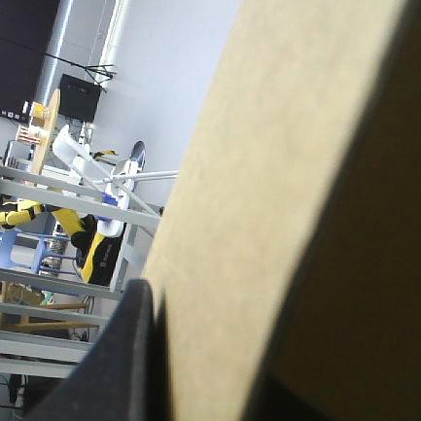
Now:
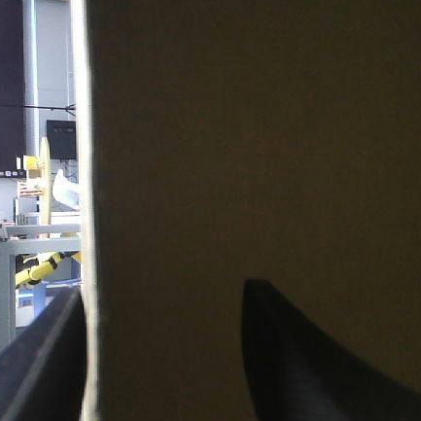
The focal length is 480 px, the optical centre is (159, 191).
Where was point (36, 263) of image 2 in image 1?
[15, 208]
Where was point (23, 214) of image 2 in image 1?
[15, 158]
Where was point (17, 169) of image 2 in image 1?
[22, 113]
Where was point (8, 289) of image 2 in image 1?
out of view
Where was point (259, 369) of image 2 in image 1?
on the gripper
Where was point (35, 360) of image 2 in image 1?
on the gripper
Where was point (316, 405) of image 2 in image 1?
on the gripper
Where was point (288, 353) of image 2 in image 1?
on the gripper
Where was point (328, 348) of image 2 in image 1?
on the gripper
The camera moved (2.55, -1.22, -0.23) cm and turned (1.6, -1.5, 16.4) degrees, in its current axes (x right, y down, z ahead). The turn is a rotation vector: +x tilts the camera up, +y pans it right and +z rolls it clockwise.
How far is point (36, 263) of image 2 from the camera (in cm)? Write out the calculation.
In image 1: (15, 208)
Lens distortion: small
With the camera's turn undone = (15, 208) rotated by (-1.6, 1.5, -16.4) degrees = (41, 259)
Shift in x = 41 - 36 = 5 px, too small to triangulate
Estimated depth ≈ 289.4 cm
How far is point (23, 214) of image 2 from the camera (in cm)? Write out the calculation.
In image 1: (15, 158)
Lens distortion: small
With the camera's turn undone = (15, 158) rotated by (-1.6, 1.5, -16.4) degrees = (27, 211)
Shift in x = 27 - 23 = 4 px, too small to triangulate
Estimated depth ≈ 385.3 cm
